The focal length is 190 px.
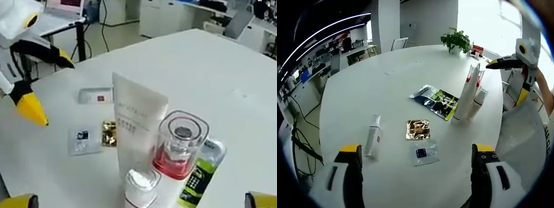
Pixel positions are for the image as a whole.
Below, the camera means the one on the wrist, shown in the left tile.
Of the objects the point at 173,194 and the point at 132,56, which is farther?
the point at 132,56

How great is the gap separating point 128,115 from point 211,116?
0.980 feet

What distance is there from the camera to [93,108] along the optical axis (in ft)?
1.387

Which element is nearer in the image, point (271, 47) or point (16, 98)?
point (16, 98)

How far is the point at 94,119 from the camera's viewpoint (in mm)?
392

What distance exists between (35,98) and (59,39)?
6.050 ft

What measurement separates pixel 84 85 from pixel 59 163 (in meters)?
0.254

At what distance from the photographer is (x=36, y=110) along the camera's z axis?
200 mm

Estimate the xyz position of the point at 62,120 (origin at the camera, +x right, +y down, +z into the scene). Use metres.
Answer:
(-0.165, 0.034, 0.384)

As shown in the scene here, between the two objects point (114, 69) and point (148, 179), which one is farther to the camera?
point (114, 69)

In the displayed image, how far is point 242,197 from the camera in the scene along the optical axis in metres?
0.251

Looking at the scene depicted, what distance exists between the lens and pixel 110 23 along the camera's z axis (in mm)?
3388

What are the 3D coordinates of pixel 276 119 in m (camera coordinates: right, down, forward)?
(0.380, 0.038, 0.416)

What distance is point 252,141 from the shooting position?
0.353 metres

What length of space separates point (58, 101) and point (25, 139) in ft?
0.432

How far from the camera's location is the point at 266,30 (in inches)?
67.10

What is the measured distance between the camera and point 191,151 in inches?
5.99
